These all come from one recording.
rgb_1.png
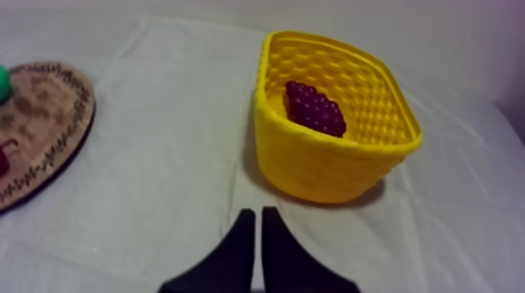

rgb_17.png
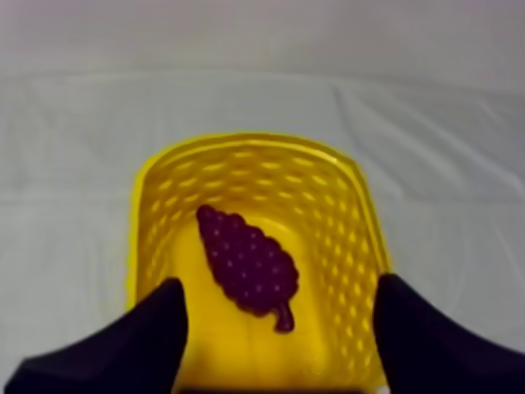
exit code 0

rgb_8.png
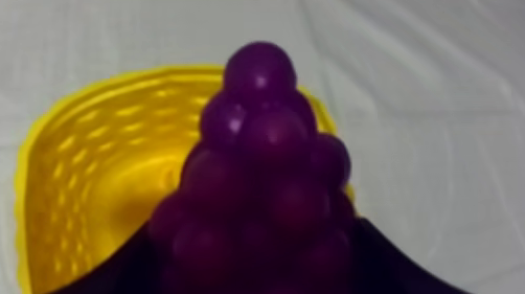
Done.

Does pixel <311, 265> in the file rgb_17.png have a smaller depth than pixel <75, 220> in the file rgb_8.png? Nope
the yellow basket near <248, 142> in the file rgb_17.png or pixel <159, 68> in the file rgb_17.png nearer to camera The yellow basket near <248, 142> in the file rgb_17.png
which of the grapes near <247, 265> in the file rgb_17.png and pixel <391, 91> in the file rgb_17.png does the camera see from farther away Pixel <391, 91> in the file rgb_17.png
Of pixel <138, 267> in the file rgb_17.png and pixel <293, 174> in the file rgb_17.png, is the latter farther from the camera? Yep
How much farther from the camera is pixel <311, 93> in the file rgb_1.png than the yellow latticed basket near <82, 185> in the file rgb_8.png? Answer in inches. 6.0 inches
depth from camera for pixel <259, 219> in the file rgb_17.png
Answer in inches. 15.8 inches
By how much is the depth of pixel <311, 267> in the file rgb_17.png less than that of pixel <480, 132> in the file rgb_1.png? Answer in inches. 6.9 inches
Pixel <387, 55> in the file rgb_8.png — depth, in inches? 15.4 inches
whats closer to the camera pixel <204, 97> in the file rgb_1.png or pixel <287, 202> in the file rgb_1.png Pixel <287, 202> in the file rgb_1.png
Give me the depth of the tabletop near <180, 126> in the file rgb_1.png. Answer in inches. 14.7 inches
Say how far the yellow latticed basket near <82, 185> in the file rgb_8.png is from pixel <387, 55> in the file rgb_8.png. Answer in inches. 12.0 inches
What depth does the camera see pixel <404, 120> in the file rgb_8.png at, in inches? 14.4 inches
